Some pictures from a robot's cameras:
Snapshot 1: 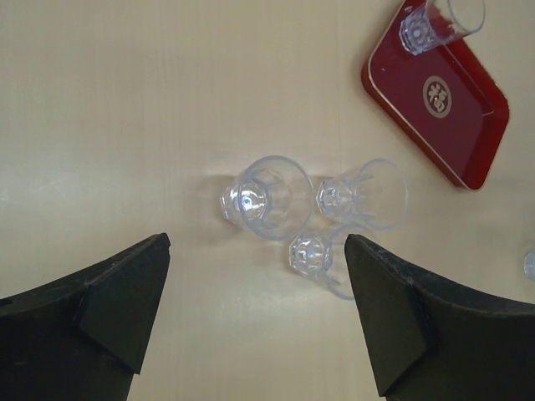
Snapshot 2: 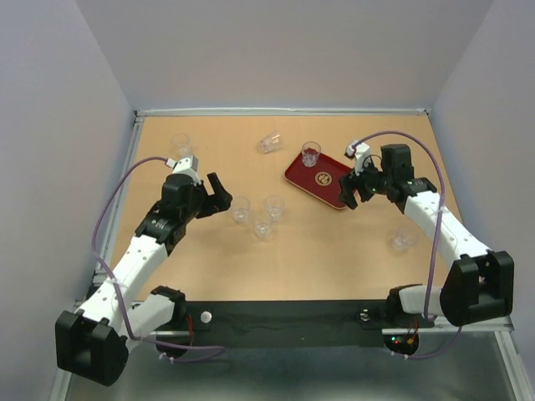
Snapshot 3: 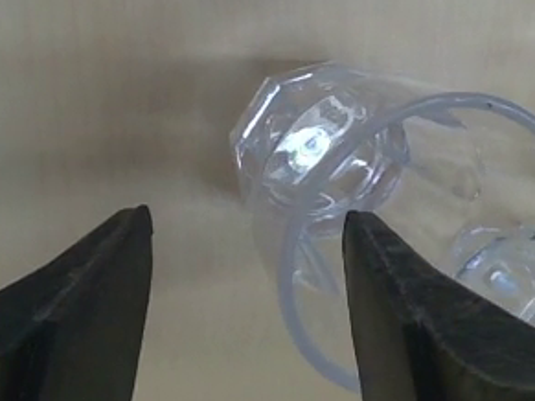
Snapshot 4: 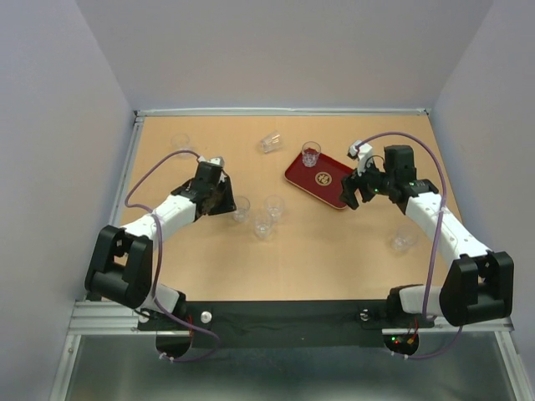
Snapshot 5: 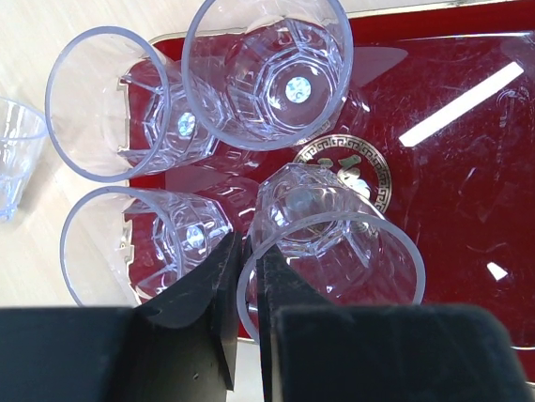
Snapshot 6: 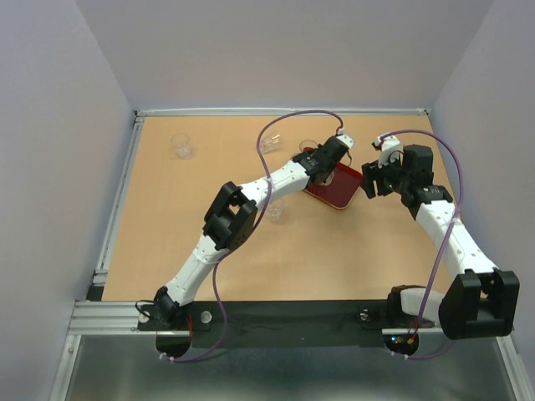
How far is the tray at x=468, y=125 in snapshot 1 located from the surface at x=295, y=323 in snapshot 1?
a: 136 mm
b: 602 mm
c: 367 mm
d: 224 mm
c
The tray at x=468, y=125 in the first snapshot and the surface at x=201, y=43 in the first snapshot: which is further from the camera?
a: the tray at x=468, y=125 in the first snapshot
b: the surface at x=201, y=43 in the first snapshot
a
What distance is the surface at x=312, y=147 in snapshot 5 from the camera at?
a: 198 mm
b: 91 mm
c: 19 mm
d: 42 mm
a
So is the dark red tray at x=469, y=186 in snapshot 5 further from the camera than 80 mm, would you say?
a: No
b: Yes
b
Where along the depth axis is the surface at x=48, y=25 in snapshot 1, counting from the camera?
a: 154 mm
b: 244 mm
b
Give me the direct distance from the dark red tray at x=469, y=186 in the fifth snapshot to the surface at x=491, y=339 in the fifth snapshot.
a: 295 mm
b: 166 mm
b
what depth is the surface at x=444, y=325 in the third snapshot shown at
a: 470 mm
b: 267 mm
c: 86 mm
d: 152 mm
c
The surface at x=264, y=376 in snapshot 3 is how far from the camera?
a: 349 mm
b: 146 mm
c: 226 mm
c
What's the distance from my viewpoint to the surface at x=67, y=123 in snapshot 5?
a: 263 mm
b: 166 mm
b
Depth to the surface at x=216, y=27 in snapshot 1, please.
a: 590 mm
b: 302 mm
b
